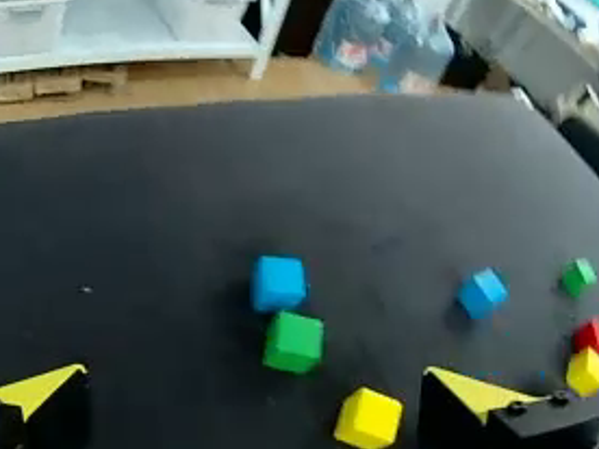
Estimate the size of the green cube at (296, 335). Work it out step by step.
Actual size ~ 4.0 cm
Edge pixels: (287, 372), (302, 315)
Apparent size = sqrt((302 - 287)**2 + (372 - 315)**2) = 59 px
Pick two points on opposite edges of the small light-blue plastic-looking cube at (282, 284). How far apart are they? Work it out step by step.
Actual size ~ 3.9 cm
Edge pixels: (252, 284), (307, 284)
Apparent size = 307 - 252 = 55 px
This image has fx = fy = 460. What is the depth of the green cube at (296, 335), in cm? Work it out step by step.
Depth = focal length * actual size / apparent size = 460 * 4.0 / 59 = 31.2 cm
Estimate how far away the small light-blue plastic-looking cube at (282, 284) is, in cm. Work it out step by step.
Depth = focal length * actual size / apparent size = 460 * 3.9 / 55 = 32.6 cm
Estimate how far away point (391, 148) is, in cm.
52.1
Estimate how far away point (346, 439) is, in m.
0.270
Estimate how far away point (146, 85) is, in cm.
168.5
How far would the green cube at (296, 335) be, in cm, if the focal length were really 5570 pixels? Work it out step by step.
Depth = focal length * actual size / apparent size = 5570 * 4.0 / 59 = 377.6 cm
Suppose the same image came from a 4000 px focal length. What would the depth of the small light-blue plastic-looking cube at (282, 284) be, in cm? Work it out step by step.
Depth = focal length * actual size / apparent size = 4000 * 3.9 / 55 = 283.6 cm
